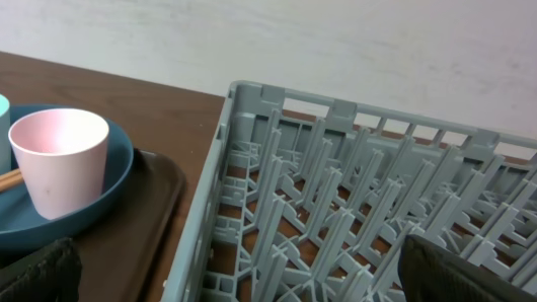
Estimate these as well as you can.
Input: Shifting the gripper to the camera's right: is that moving closer to the pink cup?
Output: no
Input: Ignoring the half of the frame that the pink cup is in, which half remains to look at, left or right?
Output: right
